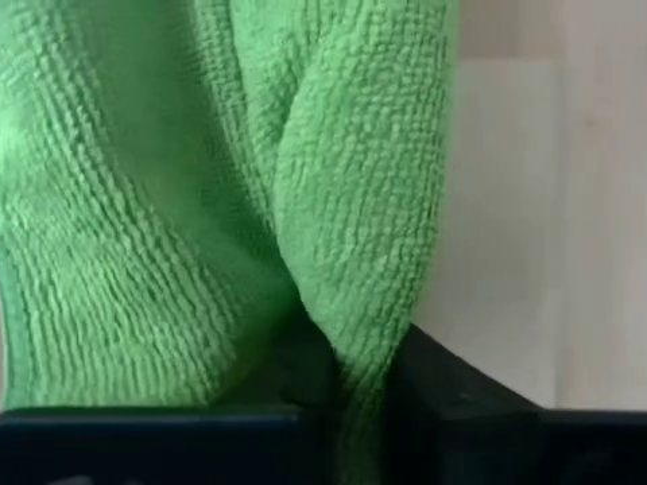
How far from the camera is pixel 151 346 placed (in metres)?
0.094

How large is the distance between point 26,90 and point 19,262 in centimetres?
3.6

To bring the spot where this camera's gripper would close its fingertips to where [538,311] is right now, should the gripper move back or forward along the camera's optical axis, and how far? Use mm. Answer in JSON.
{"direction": "forward", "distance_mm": 33}

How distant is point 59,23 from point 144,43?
1.8cm

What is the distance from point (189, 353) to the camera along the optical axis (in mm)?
94

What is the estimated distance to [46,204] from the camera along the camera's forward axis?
0.092 metres

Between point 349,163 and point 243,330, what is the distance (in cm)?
4.3

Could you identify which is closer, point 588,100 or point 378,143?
point 378,143

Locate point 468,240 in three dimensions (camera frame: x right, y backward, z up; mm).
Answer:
(44, -133, 1)

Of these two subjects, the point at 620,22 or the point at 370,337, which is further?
the point at 620,22

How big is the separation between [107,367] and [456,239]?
0.100 meters

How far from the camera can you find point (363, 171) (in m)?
0.083

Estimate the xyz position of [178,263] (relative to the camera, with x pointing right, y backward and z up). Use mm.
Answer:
(-32, -95, -5)

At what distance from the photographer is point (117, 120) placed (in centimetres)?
9.4

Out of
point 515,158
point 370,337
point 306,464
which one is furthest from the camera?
point 515,158

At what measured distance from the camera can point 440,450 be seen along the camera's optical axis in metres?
0.056

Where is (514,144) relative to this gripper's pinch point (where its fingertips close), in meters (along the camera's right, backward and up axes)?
(0.050, -0.025, 0.050)

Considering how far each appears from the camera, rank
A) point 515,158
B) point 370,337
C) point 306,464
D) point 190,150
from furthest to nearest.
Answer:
point 515,158 → point 190,150 → point 370,337 → point 306,464

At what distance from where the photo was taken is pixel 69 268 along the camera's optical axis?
0.094 meters

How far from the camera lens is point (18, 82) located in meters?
0.089

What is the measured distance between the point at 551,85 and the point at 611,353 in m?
0.094

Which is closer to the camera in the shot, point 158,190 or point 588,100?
point 158,190

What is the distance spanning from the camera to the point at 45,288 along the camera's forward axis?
0.094 meters

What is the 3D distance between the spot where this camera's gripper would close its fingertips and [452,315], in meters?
0.040

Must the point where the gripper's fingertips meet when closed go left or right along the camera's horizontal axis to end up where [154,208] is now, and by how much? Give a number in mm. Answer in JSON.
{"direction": "left", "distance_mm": 46}

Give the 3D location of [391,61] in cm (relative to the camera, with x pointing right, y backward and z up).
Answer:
(1.3, -8.3, 3.5)

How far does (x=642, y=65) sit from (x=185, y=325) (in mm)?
162
